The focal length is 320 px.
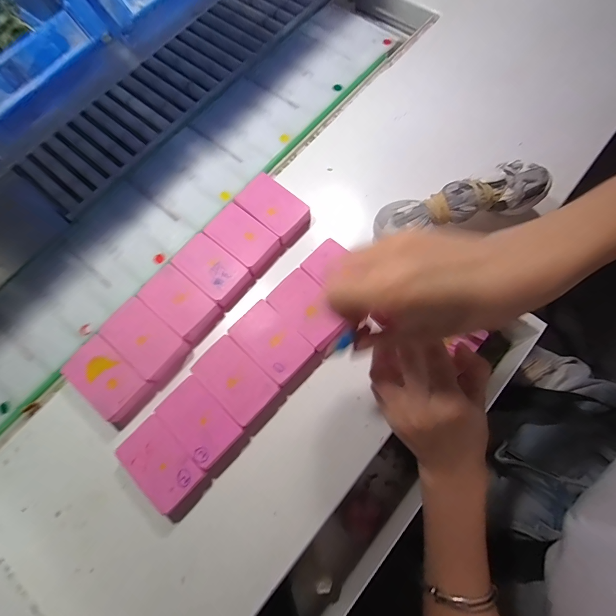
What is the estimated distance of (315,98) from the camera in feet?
1.25

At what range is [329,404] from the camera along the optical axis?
286mm

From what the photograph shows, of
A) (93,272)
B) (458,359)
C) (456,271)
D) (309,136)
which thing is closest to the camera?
(456,271)

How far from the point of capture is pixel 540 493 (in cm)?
31.7

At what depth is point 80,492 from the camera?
27.9cm

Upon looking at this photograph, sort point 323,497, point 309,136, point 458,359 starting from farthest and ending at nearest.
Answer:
point 309,136 > point 323,497 > point 458,359

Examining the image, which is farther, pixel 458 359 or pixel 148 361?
pixel 148 361

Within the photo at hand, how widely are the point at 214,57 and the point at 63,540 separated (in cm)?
54.5

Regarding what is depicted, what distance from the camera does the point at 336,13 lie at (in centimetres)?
42.4

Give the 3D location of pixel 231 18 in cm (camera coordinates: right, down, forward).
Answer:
(-10.5, -39.4, 44.0)

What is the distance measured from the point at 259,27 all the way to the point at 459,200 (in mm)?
374

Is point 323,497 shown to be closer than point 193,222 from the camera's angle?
Yes

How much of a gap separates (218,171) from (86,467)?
0.31 m

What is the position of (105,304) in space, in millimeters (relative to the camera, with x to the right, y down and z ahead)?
(-198, -4, 317)

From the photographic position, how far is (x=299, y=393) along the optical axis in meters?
0.29

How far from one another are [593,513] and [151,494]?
0.33 meters

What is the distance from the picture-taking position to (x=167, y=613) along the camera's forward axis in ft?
0.81

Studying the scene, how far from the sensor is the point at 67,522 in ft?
0.89

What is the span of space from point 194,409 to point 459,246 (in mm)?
235

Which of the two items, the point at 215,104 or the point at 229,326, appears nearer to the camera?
the point at 229,326

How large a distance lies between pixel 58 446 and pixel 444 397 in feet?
1.08

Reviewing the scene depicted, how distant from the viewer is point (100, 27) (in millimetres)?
232

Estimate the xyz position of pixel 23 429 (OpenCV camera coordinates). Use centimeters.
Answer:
(-26.0, 11.1, 29.5)
